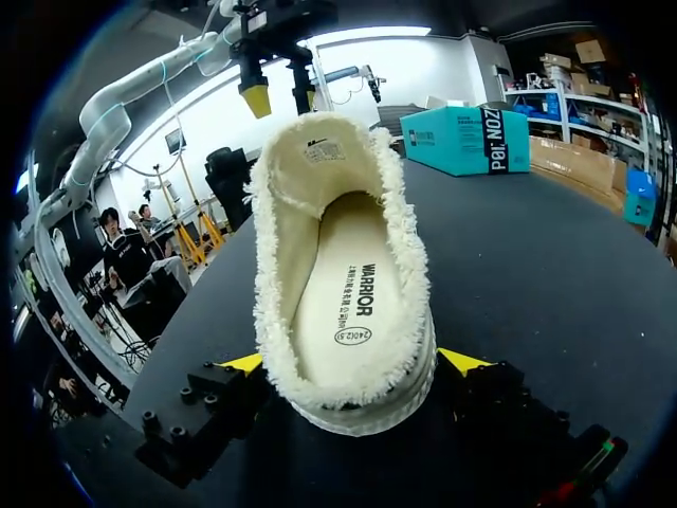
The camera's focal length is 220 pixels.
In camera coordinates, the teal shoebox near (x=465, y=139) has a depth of 333 mm.
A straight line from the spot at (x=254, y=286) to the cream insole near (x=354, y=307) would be 149 mm long.
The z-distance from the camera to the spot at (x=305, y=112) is 246 mm.
